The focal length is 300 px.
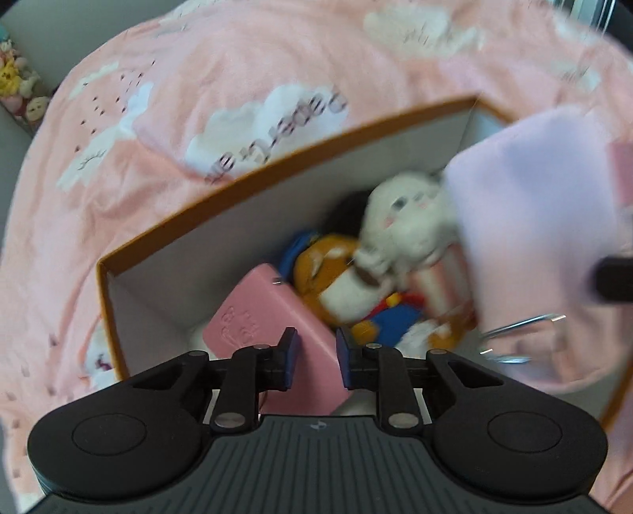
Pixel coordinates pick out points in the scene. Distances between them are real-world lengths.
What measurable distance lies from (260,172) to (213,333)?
10.8 cm

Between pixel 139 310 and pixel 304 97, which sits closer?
pixel 139 310

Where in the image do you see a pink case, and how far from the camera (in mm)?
[261, 316], 167 mm

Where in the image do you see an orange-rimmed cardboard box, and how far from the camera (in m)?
(245, 178), 0.141 m

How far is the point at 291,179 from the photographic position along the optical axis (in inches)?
6.24

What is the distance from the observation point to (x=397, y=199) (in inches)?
7.36

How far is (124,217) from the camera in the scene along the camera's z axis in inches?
9.99

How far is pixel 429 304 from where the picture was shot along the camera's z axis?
0.600 ft

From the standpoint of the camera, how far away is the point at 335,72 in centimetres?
24.9

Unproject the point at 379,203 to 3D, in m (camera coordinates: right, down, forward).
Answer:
(0.042, -0.041, 0.192)

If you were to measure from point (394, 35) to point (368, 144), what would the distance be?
0.310 meters

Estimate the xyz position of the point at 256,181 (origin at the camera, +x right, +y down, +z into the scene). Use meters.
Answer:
(-0.031, -0.043, 0.146)

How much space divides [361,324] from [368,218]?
72 millimetres

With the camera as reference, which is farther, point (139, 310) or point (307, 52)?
point (307, 52)

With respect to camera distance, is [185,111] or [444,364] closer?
[444,364]

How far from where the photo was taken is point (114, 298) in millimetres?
125

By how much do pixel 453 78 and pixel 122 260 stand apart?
36.1cm

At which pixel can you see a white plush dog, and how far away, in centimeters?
(408, 214), 18.2 centimeters

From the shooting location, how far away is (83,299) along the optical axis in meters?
0.208

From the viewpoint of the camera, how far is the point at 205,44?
0.271m
